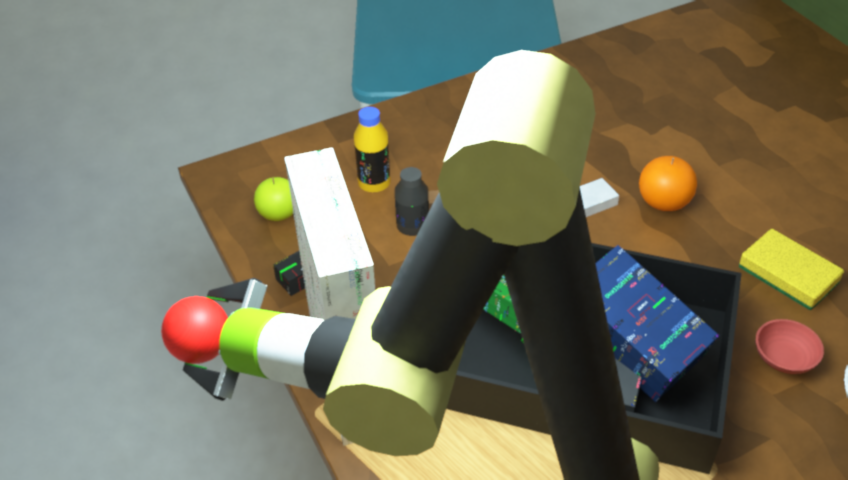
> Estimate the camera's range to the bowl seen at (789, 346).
1.26 m
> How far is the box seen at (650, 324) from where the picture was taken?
1.17 m
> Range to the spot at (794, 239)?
1.40 m
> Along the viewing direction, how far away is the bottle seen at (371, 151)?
1.43 m
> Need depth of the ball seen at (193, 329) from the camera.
0.89 m
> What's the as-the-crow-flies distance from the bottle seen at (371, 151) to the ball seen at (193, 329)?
0.59 m
